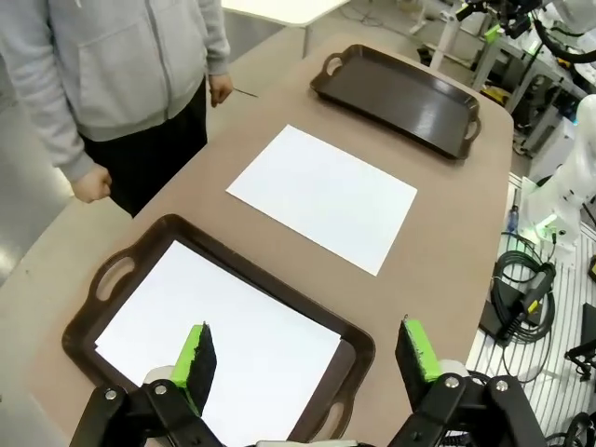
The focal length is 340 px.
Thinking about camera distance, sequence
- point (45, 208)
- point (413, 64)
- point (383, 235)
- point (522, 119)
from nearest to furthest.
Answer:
point (383, 235) < point (413, 64) < point (45, 208) < point (522, 119)

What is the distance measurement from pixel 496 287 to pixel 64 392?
867 millimetres

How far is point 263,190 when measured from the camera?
587 millimetres

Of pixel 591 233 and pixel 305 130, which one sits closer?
pixel 305 130

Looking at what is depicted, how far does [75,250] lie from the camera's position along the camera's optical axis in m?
1.350

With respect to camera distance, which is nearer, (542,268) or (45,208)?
(542,268)

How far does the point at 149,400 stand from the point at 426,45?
3415 mm

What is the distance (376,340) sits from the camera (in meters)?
0.478

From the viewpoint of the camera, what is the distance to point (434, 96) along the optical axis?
0.792 meters

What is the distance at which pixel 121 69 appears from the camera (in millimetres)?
465

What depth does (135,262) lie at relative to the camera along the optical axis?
483mm

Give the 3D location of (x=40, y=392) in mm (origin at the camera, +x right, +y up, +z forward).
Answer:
(-409, -240, 366)

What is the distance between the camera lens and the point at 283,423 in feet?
1.325

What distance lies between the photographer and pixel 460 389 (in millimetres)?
90

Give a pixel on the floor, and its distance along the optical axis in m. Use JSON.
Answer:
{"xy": [37, 321], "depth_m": 1.155}

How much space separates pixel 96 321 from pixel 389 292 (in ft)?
1.520

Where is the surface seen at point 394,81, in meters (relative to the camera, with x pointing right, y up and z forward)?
(0.241, 0.415, 0.801)

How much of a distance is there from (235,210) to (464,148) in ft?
1.699
